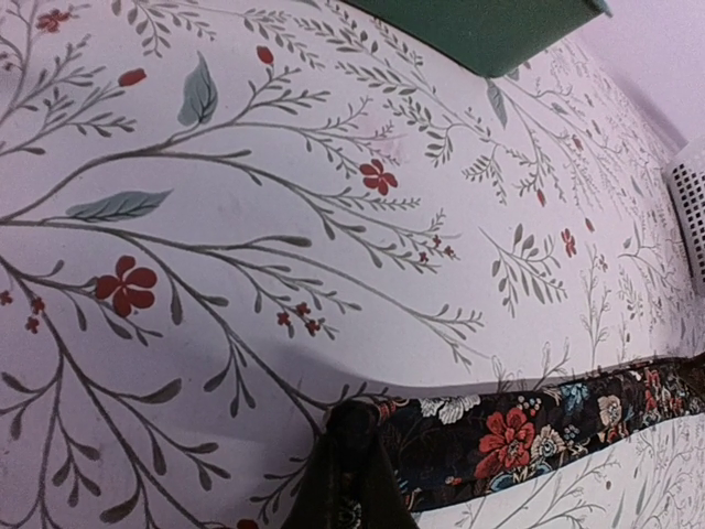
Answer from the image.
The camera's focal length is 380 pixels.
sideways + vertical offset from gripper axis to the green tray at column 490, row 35 7.0 centimeters to the right, then 12.1 centimeters up
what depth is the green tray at 15.7 centimeters
